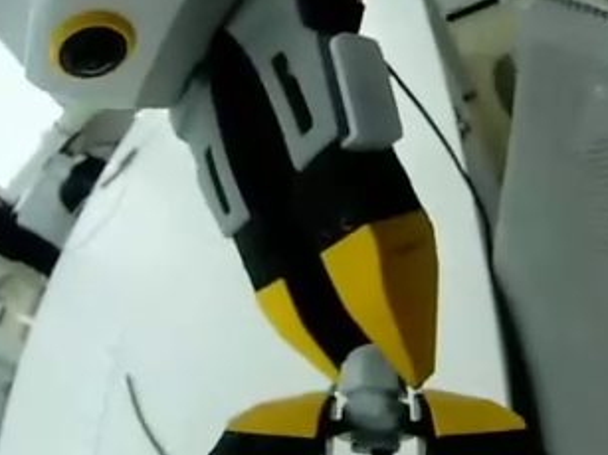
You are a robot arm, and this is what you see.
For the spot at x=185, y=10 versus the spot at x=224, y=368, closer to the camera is the spot at x=185, y=10.
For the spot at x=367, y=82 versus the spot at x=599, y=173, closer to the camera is the spot at x=367, y=82.
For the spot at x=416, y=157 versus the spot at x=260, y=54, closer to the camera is the spot at x=260, y=54.
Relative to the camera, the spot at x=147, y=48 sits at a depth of 11.5 centimetres.
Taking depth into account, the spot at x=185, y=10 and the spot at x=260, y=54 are 2.6 centimetres apart.
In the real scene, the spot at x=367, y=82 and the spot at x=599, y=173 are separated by 12.5 centimetres, point to point.
